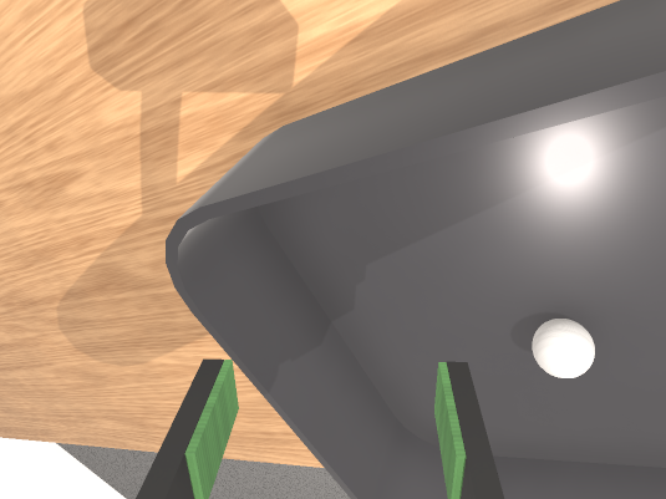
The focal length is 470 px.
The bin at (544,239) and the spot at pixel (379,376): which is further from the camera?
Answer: The spot at pixel (379,376), it's more distant.
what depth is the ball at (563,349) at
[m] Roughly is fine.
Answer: It's 0.23 m away.
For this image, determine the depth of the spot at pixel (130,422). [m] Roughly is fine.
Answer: The camera is 0.62 m from the spot at pixel (130,422).
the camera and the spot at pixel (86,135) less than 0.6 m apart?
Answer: yes
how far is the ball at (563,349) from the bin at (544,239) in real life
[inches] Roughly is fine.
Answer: I'd say 2 in.
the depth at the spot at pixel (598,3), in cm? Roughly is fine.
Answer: Roughly 16 cm from the viewpoint.
